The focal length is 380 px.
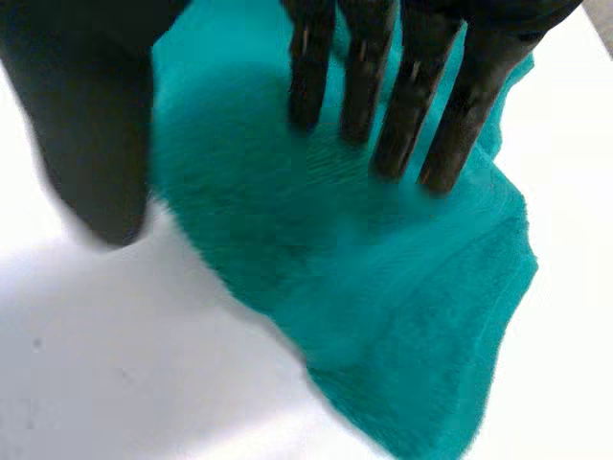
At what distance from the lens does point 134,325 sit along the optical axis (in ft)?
0.485

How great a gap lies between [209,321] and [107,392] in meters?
0.045

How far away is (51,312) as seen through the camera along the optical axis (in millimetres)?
137

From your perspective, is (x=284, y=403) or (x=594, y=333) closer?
(x=284, y=403)

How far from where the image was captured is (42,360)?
131mm

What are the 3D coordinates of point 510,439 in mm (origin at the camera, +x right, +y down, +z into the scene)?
(122, 125, 220)

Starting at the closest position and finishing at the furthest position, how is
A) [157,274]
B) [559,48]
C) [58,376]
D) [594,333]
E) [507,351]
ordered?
[58,376] < [157,274] < [507,351] < [594,333] < [559,48]

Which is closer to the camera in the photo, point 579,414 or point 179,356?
point 179,356

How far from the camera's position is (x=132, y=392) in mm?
140

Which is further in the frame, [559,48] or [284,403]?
[559,48]

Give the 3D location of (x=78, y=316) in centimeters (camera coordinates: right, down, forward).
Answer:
(-8.4, 3.4, 14.0)

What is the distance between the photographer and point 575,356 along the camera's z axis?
0.907 ft

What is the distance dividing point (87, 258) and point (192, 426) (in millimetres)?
78

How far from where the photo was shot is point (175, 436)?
0.142m

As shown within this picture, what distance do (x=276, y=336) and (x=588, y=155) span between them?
1.381 ft

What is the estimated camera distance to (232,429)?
152 mm

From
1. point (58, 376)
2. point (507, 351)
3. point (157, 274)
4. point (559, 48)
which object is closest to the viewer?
point (58, 376)

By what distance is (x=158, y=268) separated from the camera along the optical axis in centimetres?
15.9

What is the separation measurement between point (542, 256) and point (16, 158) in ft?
1.133

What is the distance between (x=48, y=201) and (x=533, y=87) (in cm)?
44.9

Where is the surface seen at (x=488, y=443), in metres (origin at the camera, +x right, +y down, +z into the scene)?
(0.105, 0.123, 0.212)

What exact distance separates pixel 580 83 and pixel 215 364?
0.557 meters

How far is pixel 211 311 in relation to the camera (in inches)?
6.43
